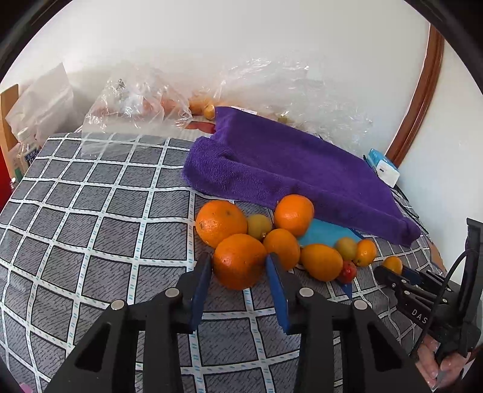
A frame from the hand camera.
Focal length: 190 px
Query: Suppose the big orange located at (238, 258) got nudged directly away from the small red fruit located at (347, 274). Would it move to the left or right in the image?
[A] left
[B] right
Result: A
Query: If the big orange located at (238, 258) is dragged toward the small red fruit located at (347, 274), which side of the big orange located at (238, 258) leads, right or left?
[A] right
[B] left
Result: A
